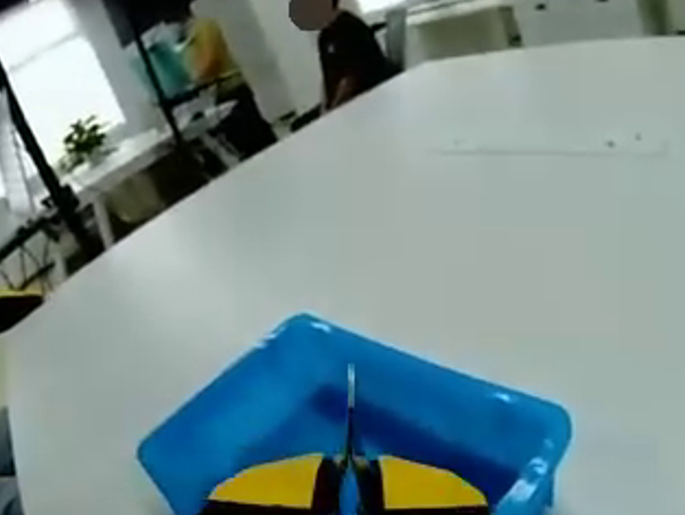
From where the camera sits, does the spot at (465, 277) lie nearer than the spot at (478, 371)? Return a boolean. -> false
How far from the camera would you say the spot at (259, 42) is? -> roughly 4265mm
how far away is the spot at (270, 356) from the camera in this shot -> roughly 250mm
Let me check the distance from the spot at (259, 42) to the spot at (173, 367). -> roughly 4564mm
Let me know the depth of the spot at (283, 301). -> roughly 385mm
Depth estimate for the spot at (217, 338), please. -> roughly 371mm
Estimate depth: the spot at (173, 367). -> roughly 357mm
